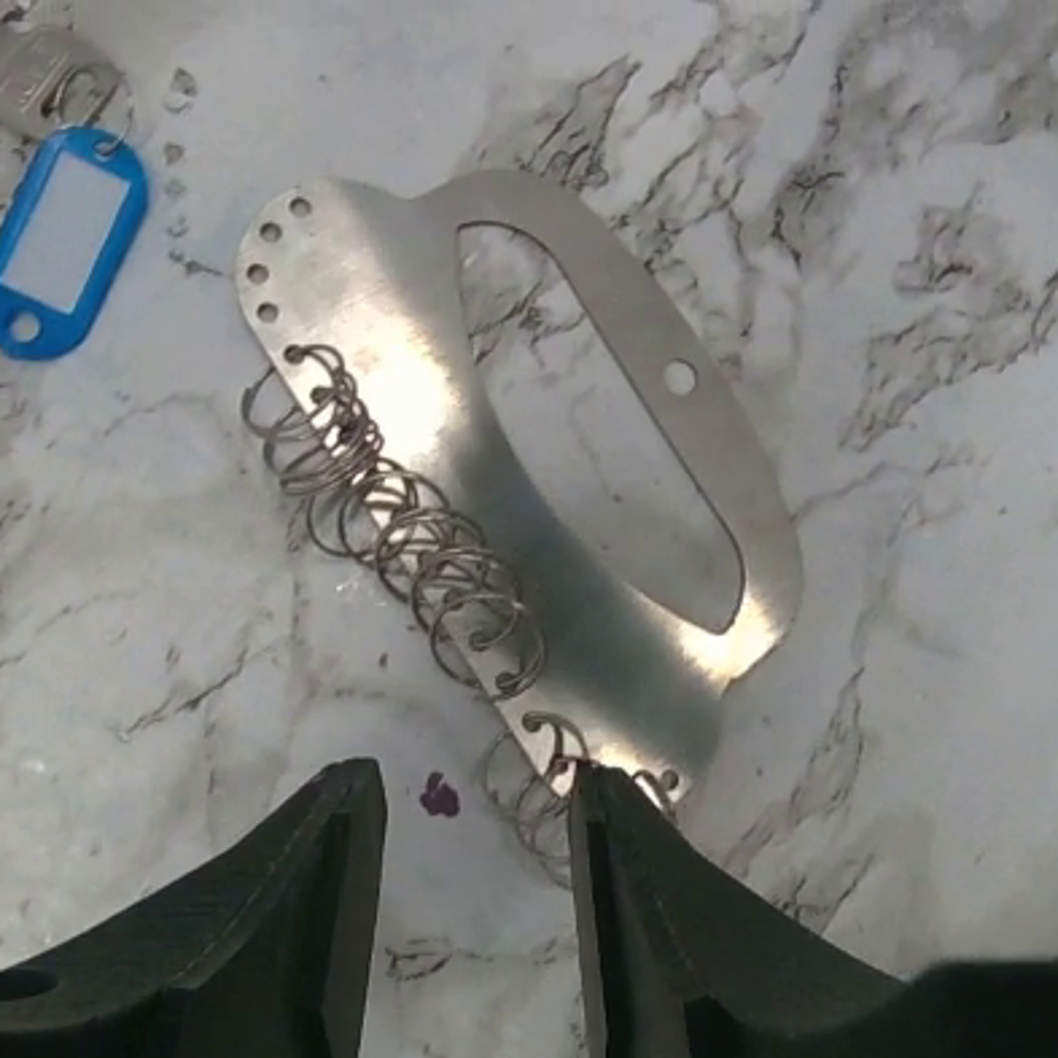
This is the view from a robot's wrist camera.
Could a parallel gripper set to 10 mm close around the blue tag?
Answer: no
Looking at this picture, how long is the blue tag? Give it in millimetres.
Answer: 49
